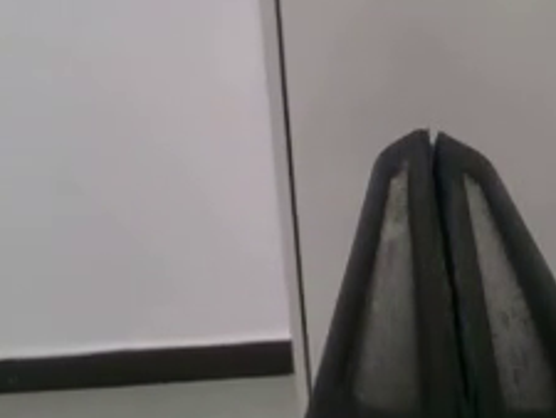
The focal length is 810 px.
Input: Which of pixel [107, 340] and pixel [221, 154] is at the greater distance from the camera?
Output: Pixel [107, 340].
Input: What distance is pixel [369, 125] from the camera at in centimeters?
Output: 60.5 centimeters.
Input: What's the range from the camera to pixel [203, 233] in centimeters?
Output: 113.8 centimeters.
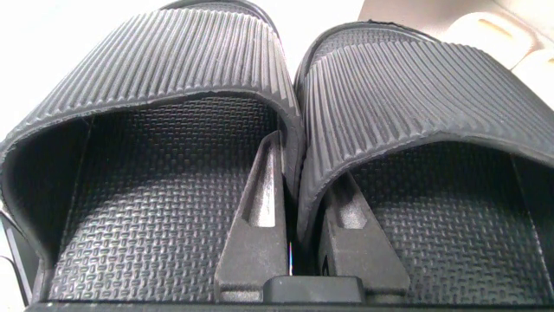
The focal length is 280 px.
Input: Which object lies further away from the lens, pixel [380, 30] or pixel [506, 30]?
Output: Pixel [506, 30].
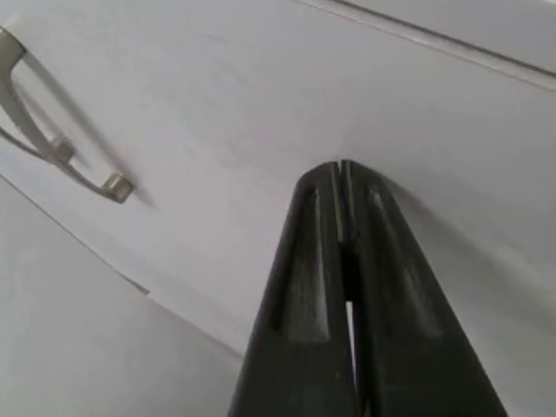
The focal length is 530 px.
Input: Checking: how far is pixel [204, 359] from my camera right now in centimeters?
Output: 98.5 centimeters.
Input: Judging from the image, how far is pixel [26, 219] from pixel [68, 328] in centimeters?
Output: 27.7 centimeters.
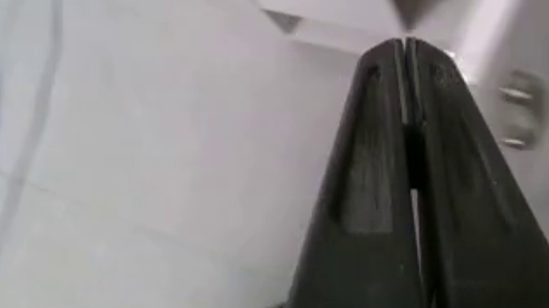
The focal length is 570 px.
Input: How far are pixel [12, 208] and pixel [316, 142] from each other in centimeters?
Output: 75.9 centimeters.
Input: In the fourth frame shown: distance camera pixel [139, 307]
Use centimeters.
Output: 127.5 centimeters.
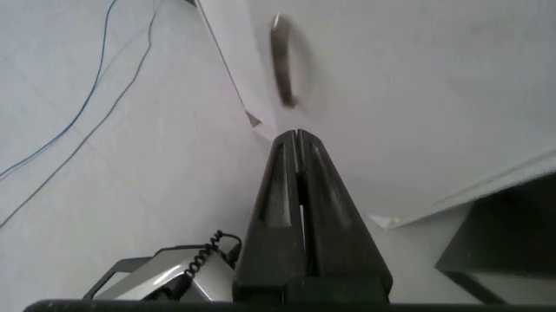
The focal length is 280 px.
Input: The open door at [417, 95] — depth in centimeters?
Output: 35.1 centimeters.
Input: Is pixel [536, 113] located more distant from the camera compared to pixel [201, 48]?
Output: No.
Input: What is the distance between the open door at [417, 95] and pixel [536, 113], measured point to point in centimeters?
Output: 11.6 centimeters.
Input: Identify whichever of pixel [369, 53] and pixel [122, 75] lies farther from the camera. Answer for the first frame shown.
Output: Pixel [122, 75].
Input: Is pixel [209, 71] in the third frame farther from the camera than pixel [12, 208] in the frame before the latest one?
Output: No.
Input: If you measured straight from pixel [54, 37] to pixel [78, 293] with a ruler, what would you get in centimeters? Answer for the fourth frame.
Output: 61.7 centimeters.
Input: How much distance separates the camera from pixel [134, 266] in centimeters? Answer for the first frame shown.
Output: 117.8 centimeters.
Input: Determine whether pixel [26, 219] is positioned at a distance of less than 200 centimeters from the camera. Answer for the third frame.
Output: Yes.
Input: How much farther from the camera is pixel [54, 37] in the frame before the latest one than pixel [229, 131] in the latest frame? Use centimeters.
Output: 35.7 centimeters.
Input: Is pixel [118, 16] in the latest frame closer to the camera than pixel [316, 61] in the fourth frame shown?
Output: No.
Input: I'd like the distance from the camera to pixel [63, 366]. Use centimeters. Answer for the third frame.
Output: 102.4 centimeters.
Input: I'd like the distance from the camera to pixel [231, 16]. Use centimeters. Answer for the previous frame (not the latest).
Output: 129.2 centimeters.
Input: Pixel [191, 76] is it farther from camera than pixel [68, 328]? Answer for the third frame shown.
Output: No.
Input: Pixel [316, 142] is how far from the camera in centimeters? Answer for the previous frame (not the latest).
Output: 115.9 centimeters.
